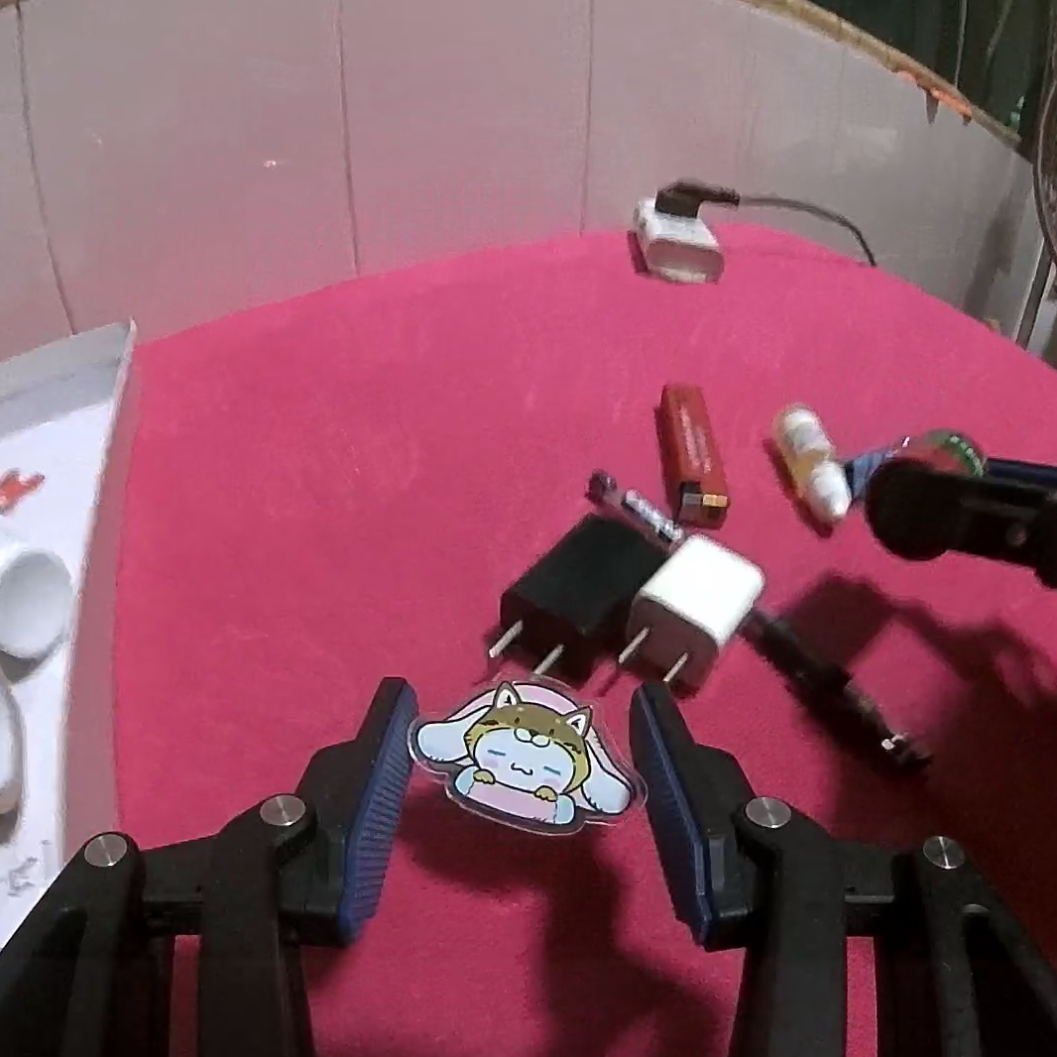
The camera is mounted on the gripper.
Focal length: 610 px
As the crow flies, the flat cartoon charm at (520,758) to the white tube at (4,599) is 15.4 cm.
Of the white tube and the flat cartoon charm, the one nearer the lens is the flat cartoon charm.
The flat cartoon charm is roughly 2.8 cm across.
